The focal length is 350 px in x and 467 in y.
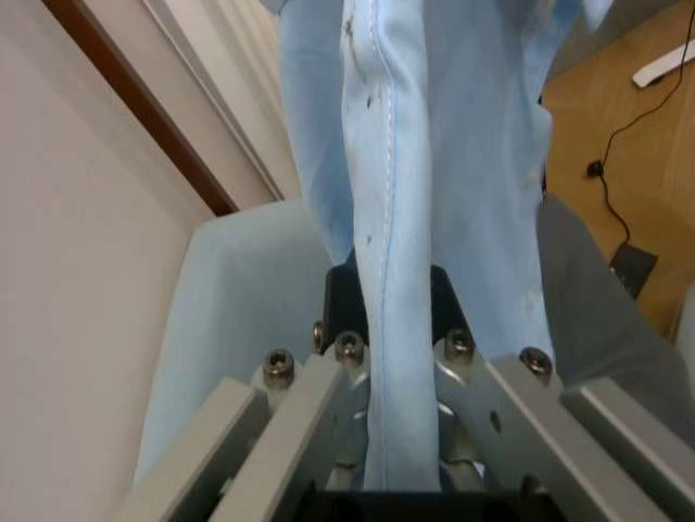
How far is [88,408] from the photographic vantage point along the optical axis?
493 mm

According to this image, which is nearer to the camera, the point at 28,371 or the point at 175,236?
the point at 28,371

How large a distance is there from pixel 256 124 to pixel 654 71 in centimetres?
129.7

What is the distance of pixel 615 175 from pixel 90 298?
4.417ft

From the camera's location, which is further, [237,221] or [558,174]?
[558,174]

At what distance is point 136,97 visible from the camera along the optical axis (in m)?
0.620

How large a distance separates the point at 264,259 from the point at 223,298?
10.9 cm

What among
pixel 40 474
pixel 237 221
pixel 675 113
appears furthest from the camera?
pixel 675 113

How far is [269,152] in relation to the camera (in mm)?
1182

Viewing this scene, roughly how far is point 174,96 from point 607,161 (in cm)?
127.1

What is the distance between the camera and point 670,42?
45.78 inches

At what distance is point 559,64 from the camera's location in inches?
52.47

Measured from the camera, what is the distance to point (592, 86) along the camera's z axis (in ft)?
4.086

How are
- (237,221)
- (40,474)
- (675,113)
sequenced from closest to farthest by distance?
(40,474) < (237,221) < (675,113)

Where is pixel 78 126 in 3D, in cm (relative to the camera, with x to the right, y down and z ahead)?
(-47.0, -18.1, 61.7)

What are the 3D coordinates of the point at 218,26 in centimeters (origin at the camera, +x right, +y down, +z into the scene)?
(-33.8, -47.7, 94.0)

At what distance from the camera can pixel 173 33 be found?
2.963 feet

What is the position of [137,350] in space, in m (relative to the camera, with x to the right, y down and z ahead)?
(-0.349, 0.110, 0.590)

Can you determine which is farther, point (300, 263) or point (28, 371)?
point (300, 263)

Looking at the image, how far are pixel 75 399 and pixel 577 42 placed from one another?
1662 mm

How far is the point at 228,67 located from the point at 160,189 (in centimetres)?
40.1

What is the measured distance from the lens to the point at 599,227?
101.5 cm

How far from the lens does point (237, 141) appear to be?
1.112 metres
